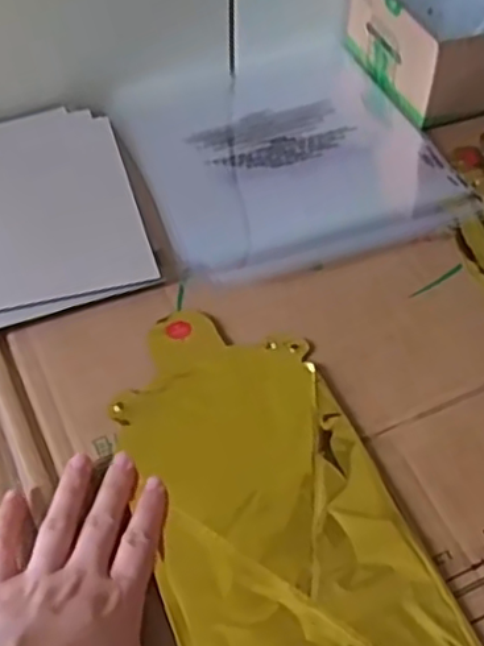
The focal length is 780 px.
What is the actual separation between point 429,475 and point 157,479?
0.150 meters

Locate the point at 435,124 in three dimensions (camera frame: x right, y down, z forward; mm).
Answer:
(150, -151, 604)

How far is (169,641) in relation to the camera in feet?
1.201

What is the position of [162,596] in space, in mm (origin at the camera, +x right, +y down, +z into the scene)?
(-39, 137, 381)

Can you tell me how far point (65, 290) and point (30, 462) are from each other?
0.385ft

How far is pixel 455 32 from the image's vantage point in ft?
1.933

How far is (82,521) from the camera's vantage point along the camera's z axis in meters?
0.389

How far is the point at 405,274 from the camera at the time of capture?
516 millimetres

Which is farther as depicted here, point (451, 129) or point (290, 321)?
point (451, 129)

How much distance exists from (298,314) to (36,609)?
236 millimetres

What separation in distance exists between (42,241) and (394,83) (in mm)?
299

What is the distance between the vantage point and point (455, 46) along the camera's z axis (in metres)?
0.564

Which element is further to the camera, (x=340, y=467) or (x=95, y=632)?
(x=340, y=467)

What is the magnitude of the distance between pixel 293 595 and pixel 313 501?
50 mm

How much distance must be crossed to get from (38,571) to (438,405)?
9.41 inches

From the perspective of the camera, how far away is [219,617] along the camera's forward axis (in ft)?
1.228

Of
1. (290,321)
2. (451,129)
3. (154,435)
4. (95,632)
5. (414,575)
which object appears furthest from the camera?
(451,129)

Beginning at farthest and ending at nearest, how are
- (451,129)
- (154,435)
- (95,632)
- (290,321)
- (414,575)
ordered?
1. (451,129)
2. (290,321)
3. (154,435)
4. (414,575)
5. (95,632)

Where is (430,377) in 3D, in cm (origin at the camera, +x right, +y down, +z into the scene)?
(11.5, 3.4, 46.4)

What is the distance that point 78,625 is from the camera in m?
0.339

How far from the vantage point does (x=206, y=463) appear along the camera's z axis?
1.397 feet

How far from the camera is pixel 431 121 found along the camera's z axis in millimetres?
601
